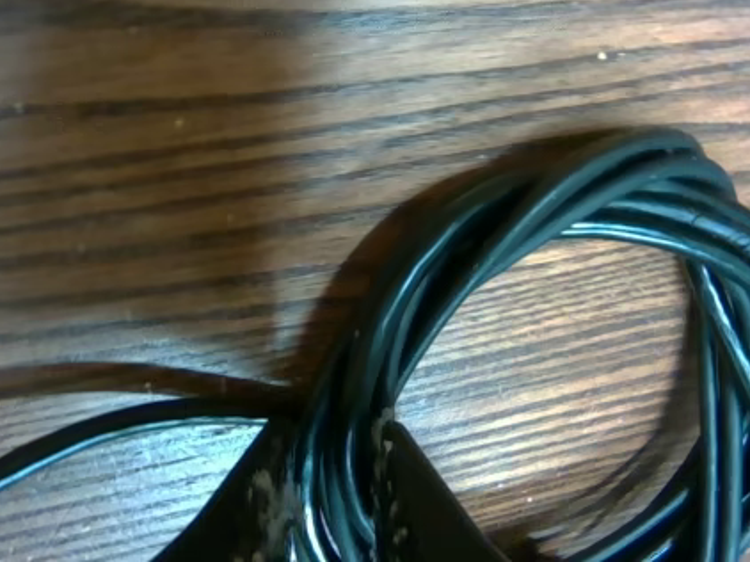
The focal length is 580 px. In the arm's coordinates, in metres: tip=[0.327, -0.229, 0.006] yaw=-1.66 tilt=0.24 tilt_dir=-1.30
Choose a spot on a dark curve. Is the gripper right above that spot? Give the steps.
Dark curve: pixel (331, 497)
Where the gripper would land: (332, 431)
Gap right in the picture ~ 0.000 m
Gap up in the picture ~ -0.014 m
Picture right, in the arm's axes = (cos(yaw), sin(yaw)) = (cos(-1.66), sin(-1.66)) = (-0.089, -0.996)
Picture up, in the arm's axes = (-sin(yaw), cos(yaw)) = (0.996, -0.089)
Move = gap right * picture right + gap up * picture up = 0.000 * (-0.089, -0.996) + (-0.014) * (0.996, -0.089) = (-0.014, 0.001) m
Target = tip + move = (0.327, -0.229) + (-0.014, 0.001) = (0.313, -0.228) m
Distance to move = sqrt((-0.014)**2 + 0.001**2) = 0.014 m
Lined up (within 0.02 m)? 0.014 < 0.02, so yes
